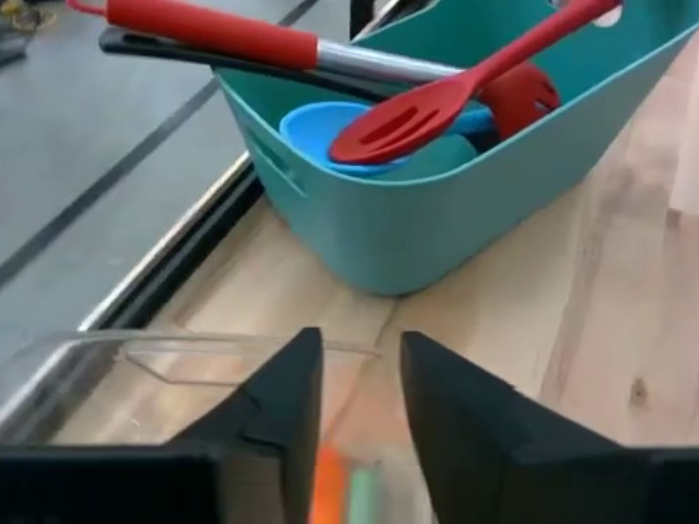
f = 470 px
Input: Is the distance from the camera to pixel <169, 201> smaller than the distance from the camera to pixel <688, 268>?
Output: No.
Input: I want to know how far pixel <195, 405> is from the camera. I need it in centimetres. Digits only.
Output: 26.1
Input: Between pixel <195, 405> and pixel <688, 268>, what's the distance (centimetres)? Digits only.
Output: 31.8
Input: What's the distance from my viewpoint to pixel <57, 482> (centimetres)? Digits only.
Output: 3.4
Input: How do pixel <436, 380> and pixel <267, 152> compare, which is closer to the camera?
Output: pixel <436, 380>
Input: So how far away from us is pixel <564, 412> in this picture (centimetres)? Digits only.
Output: 25.9
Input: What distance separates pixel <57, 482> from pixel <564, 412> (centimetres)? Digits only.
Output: 27.2
